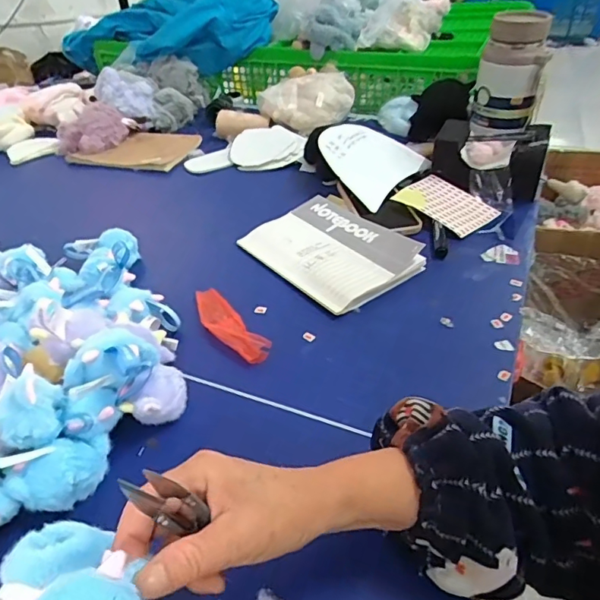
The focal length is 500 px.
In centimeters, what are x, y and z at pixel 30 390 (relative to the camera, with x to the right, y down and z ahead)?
(-19.7, 6.6, 36.7)

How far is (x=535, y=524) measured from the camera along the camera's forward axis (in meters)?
0.320

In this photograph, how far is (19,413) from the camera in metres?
0.364

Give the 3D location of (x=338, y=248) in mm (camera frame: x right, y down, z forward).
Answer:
(47, -62, 608)

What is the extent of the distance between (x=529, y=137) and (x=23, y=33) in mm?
2333

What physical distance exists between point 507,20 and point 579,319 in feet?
2.065

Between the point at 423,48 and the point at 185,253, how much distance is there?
668 mm

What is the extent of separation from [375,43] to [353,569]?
94.0cm

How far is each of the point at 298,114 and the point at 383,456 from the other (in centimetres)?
72.2

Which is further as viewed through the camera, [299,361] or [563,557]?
[299,361]

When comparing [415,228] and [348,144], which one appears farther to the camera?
[348,144]

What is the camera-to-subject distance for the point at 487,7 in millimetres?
1189

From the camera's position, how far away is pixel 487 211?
27.26 inches

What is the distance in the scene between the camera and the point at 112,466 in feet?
1.319

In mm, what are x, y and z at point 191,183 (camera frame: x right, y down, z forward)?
(-176, -190, 816)

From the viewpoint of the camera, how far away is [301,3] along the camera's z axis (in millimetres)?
1069

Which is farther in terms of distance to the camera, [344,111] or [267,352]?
[344,111]

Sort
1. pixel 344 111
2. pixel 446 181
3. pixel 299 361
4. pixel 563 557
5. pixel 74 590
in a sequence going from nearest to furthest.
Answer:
pixel 74 590 < pixel 563 557 < pixel 299 361 < pixel 446 181 < pixel 344 111

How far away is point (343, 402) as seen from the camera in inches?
17.58

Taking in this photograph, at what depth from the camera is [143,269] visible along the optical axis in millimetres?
644

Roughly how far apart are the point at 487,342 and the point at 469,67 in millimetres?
655

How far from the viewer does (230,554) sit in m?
0.251

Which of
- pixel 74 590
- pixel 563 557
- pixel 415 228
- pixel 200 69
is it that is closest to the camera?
pixel 74 590
